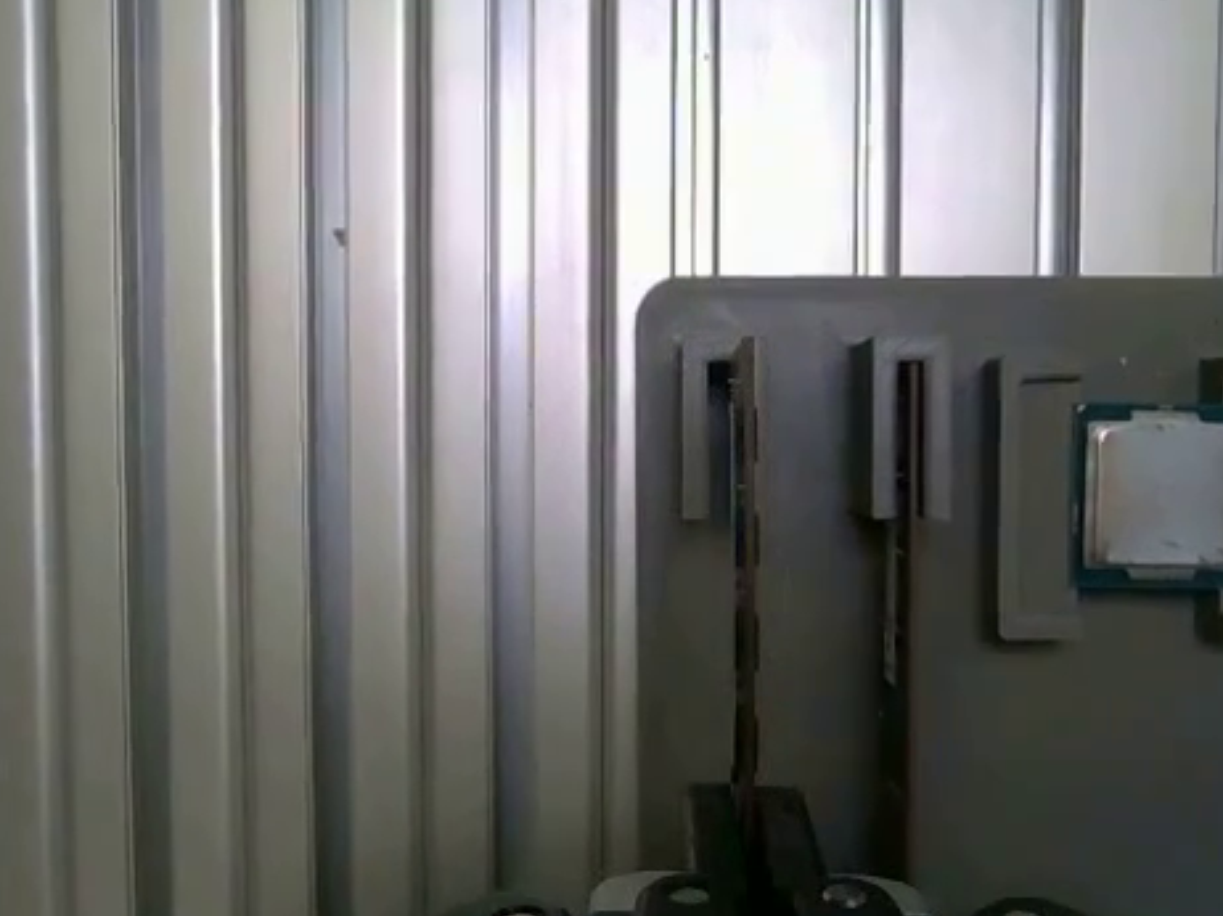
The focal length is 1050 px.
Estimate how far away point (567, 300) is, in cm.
22.3
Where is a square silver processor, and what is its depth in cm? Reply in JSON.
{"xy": [1163, 469], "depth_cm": 20.6}
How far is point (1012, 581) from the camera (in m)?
0.21
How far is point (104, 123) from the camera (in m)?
0.22
